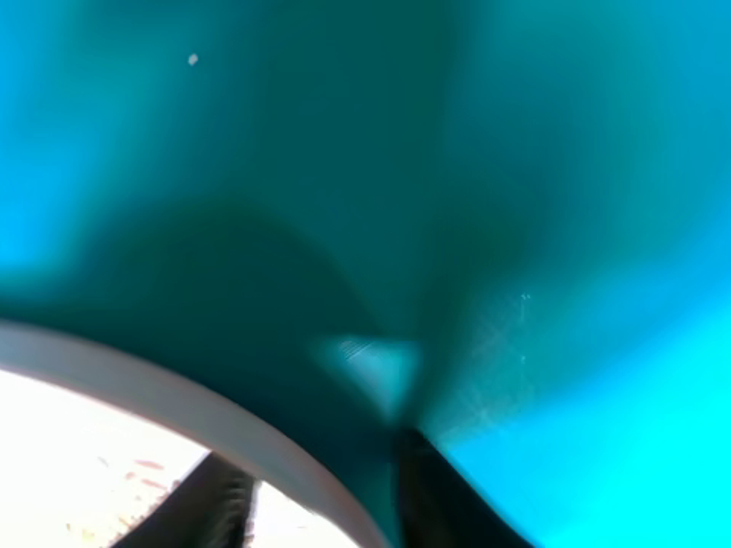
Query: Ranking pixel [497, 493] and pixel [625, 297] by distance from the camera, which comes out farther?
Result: pixel [497, 493]
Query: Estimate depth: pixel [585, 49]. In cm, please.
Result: Estimated at 6.5 cm.
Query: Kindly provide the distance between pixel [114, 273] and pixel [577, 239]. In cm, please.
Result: It comes to 7.4 cm.
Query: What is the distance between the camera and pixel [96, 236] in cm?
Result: Roughly 7.7 cm from the viewpoint.
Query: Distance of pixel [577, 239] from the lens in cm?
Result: Around 7.7 cm.
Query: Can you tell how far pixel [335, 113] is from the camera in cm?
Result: It's roughly 6.8 cm from the lens.
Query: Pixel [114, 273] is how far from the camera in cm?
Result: I'd say 7.9 cm.
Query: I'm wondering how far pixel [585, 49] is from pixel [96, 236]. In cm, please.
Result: Roughly 7.6 cm.
